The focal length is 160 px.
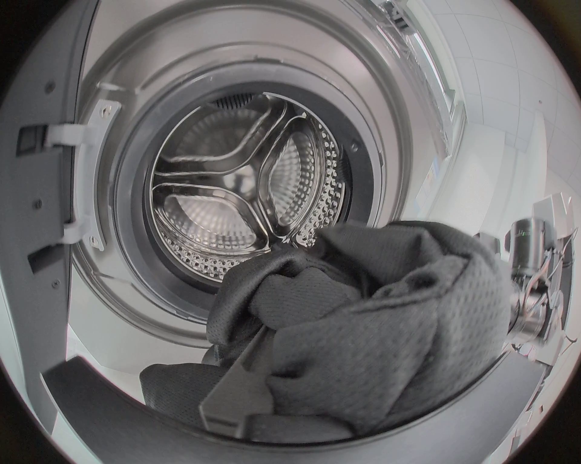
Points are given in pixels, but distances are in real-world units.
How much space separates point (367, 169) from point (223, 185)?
0.335 meters

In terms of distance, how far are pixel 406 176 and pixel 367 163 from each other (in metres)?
0.102

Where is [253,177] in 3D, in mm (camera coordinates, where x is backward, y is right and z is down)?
(-393, -95, -143)

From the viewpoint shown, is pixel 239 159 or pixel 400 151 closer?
pixel 400 151

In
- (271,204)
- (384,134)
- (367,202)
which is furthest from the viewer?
(271,204)

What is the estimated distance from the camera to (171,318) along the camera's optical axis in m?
0.161

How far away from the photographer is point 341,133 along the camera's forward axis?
0.536 ft

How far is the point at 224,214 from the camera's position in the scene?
42.1 centimetres

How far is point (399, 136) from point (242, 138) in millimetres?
337

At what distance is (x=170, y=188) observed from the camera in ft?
1.086

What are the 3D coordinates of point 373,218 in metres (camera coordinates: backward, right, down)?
(-0.221, 0.127, -0.020)

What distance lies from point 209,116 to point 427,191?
1.713 feet

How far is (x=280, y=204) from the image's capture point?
485 mm

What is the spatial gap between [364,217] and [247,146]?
31.6cm

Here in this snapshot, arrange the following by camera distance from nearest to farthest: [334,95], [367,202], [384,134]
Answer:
[334,95], [384,134], [367,202]

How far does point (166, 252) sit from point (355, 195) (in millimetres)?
290

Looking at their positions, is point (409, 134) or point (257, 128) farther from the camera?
point (257, 128)

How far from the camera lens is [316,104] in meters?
0.128

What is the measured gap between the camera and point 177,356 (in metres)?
0.192

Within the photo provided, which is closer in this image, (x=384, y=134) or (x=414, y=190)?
(x=384, y=134)

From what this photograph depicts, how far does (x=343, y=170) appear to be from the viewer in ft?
0.725

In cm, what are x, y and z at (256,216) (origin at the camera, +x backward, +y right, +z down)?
(-46.4, -9.9, -4.6)

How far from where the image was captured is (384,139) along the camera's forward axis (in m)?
0.166
